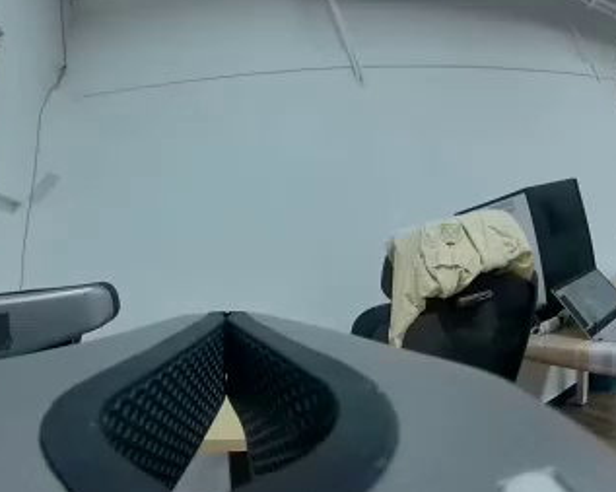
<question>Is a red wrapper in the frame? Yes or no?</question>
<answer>no</answer>
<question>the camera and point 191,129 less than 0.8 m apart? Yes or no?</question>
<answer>no</answer>
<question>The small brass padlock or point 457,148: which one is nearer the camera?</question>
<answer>I don't see a small brass padlock.</answer>
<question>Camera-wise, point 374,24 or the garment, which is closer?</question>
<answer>the garment</answer>
